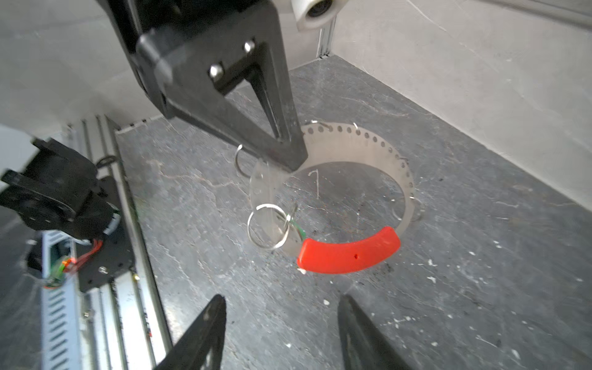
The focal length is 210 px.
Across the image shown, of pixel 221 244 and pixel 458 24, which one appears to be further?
pixel 458 24

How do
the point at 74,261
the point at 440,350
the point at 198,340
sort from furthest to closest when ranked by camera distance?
the point at 74,261, the point at 440,350, the point at 198,340

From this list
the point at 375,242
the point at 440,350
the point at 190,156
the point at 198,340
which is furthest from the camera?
the point at 190,156

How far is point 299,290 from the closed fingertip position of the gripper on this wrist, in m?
0.233

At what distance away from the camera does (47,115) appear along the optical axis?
1.551 feet

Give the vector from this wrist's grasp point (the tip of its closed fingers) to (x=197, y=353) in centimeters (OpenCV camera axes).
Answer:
(-2.4, -0.4, -3.3)

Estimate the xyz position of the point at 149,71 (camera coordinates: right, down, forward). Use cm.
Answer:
(-5.6, -4.5, 8.8)

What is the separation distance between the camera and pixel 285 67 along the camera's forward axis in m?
0.115

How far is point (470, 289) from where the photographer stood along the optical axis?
0.310 metres

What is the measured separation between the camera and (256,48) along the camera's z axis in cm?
10.6

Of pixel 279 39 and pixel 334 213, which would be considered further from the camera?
pixel 334 213

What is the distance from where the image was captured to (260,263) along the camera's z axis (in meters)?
0.327

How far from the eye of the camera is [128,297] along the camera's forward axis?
0.978 ft

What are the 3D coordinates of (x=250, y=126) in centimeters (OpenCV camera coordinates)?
(-1.7, -2.9, 10.8)

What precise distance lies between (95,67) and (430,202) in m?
0.758

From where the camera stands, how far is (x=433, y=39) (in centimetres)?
50.5

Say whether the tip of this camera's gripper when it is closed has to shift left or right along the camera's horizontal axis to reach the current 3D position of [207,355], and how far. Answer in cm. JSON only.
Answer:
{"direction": "left", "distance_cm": 2.1}

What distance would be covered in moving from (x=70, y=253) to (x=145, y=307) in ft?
0.519

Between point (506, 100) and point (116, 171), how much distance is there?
82.4 centimetres

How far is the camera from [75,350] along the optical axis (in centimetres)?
26.1

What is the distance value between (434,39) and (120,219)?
76.9cm

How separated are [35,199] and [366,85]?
72.2cm

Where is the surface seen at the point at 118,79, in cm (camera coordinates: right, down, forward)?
(-39.5, -23.9, 50.2)

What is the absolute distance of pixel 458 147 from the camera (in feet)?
1.562

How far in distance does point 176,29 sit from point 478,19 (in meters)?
0.625

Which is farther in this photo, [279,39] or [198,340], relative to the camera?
[279,39]

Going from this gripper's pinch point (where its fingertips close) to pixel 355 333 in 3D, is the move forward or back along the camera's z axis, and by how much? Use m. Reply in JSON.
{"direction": "back", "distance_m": 0.024}
